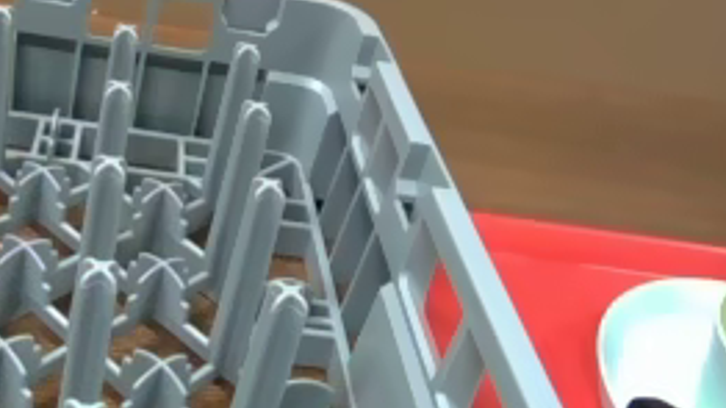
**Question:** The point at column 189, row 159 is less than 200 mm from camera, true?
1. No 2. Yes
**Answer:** 1

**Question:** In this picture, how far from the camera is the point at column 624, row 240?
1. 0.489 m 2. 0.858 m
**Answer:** 1

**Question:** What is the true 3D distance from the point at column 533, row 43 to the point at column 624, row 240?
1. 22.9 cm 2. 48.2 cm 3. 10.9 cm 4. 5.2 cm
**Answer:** 1

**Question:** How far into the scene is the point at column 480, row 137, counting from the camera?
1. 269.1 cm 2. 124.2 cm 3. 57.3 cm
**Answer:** 3

